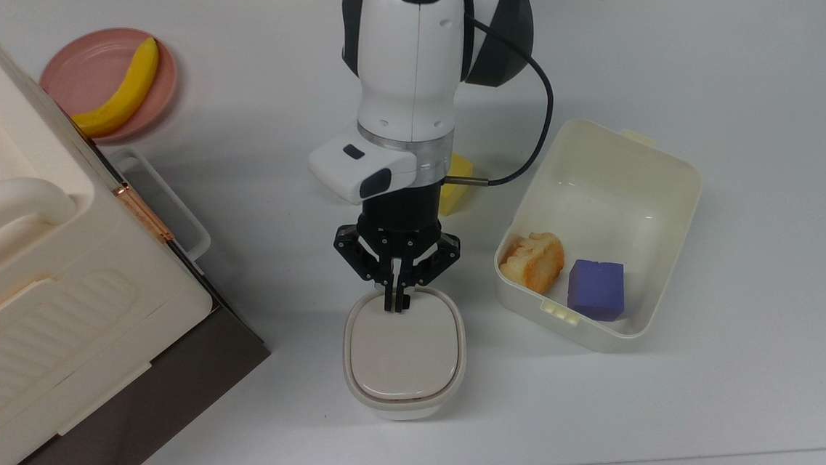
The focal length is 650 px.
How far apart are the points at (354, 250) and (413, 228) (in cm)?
8.3
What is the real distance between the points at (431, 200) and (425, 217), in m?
0.018
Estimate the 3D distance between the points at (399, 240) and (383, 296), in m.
0.083
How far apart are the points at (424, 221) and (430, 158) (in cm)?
7.4
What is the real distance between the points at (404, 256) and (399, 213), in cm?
6.9
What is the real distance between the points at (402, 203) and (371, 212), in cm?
3.6
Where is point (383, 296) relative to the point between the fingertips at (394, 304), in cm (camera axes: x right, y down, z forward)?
-0.9, -1.2, -1.7
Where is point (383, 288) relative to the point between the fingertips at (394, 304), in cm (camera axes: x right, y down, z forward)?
-0.9, -2.0, -2.2
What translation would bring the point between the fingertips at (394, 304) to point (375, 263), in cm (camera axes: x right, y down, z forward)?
-1.6, -4.8, -2.8
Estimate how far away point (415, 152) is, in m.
0.551
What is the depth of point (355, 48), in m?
0.564
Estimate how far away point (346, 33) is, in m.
0.566
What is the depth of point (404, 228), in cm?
60.5
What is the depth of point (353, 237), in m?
0.653
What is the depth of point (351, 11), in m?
0.564
